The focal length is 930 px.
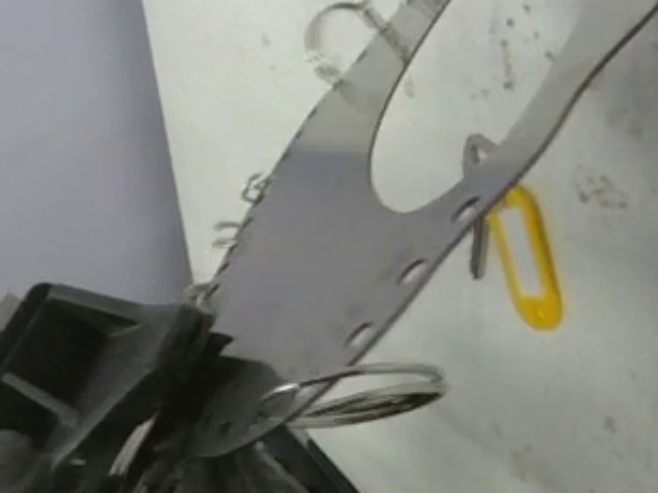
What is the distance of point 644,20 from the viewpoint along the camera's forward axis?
244 mm

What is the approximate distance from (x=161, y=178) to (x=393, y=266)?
625 mm

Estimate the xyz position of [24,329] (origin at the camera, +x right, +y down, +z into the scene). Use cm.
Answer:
(-7.0, 1.9, 20.5)

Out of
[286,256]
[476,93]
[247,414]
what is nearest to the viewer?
[247,414]

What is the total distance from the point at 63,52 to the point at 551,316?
1.612ft

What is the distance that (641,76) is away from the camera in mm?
257

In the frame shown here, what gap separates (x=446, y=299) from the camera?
377 mm

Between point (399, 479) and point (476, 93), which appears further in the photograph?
point (399, 479)

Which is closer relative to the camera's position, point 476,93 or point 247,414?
point 247,414

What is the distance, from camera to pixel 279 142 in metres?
0.490

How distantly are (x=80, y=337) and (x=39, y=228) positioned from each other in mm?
551

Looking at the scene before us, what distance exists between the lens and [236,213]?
0.593m

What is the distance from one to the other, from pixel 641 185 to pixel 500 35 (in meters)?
0.069

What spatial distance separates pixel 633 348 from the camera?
0.286 meters

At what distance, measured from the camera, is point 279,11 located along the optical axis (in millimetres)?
449

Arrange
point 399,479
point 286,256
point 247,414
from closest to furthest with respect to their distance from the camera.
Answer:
point 247,414, point 286,256, point 399,479

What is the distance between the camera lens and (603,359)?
299 mm

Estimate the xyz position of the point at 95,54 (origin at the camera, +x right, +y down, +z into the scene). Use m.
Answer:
(-0.178, -0.146, 0.702)

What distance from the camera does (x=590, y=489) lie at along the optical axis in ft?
1.056

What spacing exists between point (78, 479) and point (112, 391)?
0.054ft

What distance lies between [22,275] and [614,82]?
22.13 inches

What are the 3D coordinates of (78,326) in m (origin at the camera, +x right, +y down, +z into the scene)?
(-0.056, 0.018, 0.201)
